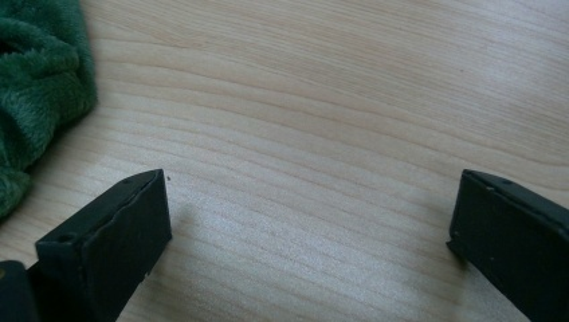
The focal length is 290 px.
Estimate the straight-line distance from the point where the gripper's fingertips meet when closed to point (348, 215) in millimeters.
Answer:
23

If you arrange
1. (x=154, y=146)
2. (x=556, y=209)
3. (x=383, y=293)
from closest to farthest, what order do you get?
1. (x=556, y=209)
2. (x=383, y=293)
3. (x=154, y=146)

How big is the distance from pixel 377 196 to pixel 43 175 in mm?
119

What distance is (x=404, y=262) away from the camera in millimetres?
90

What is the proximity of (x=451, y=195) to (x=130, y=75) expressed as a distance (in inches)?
5.34

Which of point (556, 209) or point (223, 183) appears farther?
point (223, 183)

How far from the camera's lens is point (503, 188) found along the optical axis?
0.068 metres

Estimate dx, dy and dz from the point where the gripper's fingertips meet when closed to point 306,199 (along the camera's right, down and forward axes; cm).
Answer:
(-0.1, 0.7, -1.3)

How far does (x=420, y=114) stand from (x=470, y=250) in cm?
5.8

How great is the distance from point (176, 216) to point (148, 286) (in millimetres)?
22

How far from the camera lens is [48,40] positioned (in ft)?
0.373

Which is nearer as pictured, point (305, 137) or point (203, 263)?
point (203, 263)

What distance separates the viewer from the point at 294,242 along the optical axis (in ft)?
0.306

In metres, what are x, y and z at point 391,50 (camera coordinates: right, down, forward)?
(0.049, -0.050, 0.132)

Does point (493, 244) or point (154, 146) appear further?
point (154, 146)

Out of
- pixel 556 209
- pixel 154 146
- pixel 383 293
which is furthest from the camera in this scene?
pixel 154 146

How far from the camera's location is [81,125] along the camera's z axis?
0.114 m

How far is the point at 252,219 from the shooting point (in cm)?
9.7

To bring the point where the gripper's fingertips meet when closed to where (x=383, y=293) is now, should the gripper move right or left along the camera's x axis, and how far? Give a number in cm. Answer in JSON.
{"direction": "right", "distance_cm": 2.1}

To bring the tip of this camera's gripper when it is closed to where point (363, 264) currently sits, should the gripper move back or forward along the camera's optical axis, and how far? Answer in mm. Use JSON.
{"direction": "back", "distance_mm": 22}

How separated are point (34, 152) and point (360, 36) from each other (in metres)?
0.137

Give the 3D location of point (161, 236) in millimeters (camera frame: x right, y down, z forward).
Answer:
(-33, 21, 79)

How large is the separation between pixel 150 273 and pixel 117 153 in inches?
1.84

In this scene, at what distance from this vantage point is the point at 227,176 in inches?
4.08

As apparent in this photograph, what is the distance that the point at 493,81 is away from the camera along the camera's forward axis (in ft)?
0.406

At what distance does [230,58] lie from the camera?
0.130 metres

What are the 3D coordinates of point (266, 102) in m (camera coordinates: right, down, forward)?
(-0.007, -0.023, 0.118)
